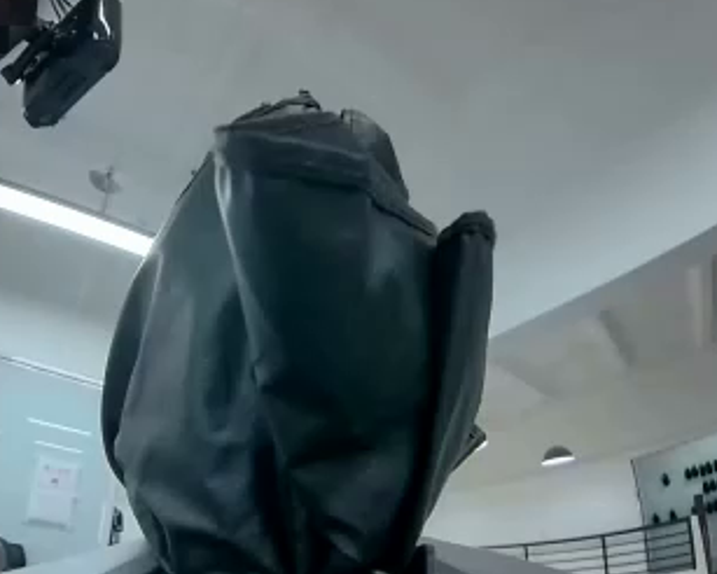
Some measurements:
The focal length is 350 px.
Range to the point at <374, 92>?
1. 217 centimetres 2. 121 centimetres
1. 217 centimetres
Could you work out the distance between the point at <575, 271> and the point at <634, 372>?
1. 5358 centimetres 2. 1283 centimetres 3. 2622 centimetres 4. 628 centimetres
4. 628 centimetres
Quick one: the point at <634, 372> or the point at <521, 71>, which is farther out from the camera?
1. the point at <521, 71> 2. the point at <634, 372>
2. the point at <634, 372>
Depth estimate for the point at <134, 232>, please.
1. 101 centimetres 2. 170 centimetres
2. 170 centimetres
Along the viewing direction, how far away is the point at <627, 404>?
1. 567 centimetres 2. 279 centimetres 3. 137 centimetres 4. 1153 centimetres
1. 567 centimetres
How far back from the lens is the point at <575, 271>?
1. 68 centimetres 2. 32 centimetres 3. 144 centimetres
3. 144 centimetres
